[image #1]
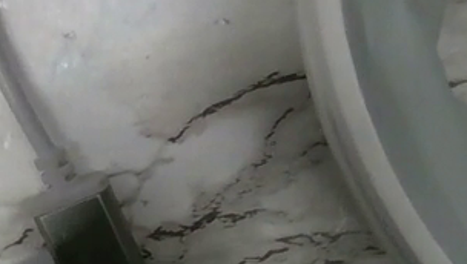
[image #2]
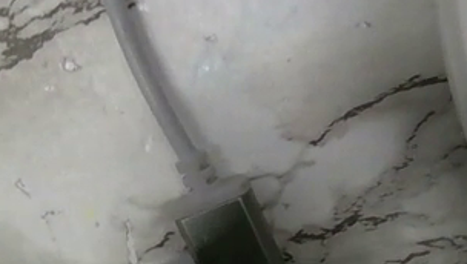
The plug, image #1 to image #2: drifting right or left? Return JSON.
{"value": "right"}
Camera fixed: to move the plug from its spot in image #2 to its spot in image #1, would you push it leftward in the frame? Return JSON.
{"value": "yes"}
